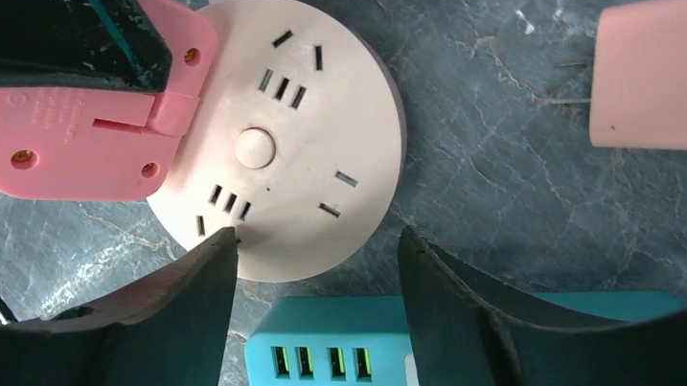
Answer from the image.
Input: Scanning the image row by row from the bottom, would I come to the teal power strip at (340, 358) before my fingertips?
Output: yes
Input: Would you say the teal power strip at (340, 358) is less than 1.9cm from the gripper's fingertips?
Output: no
